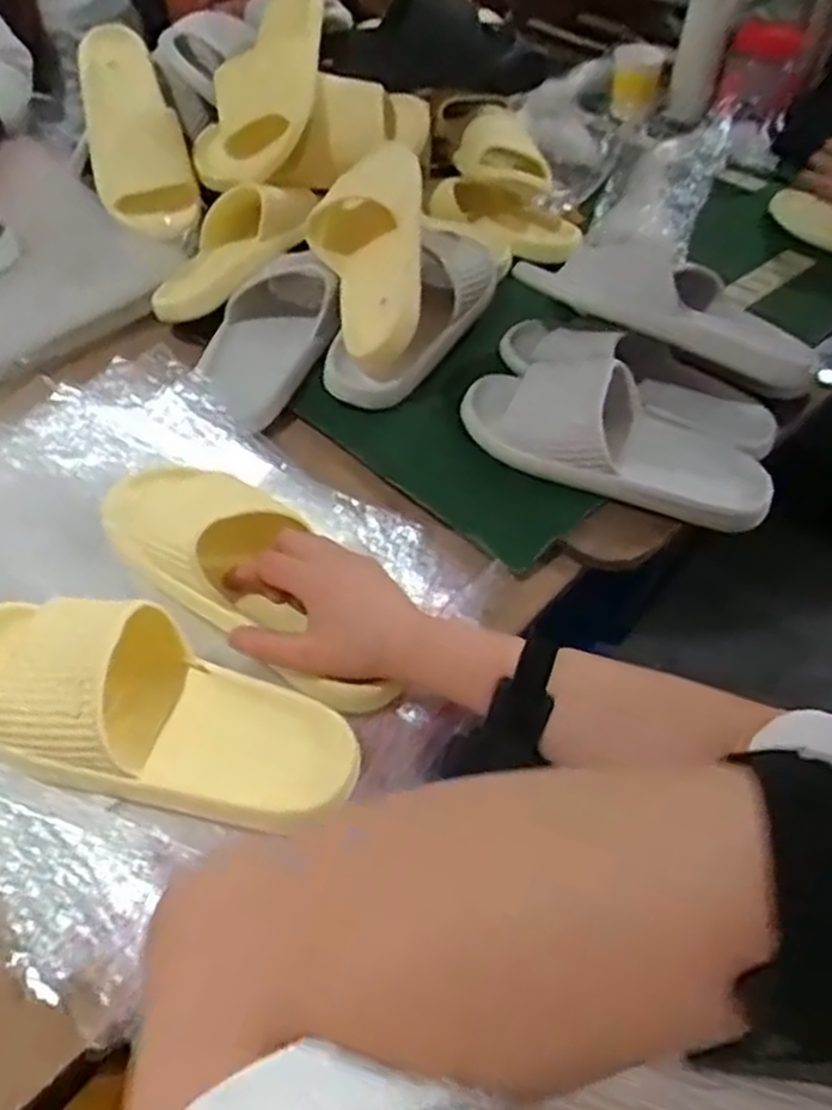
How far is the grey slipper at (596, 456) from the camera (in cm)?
68.2
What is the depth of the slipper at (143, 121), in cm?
91.7
